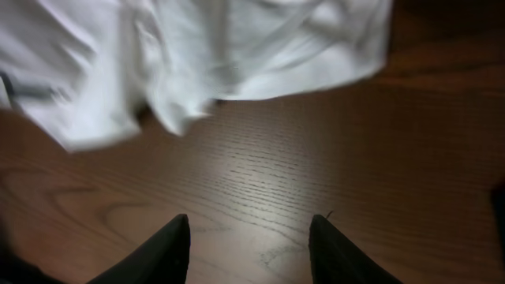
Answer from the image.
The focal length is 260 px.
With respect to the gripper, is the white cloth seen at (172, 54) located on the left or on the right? left
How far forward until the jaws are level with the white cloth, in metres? about 0.199 metres
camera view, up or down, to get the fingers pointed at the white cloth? up
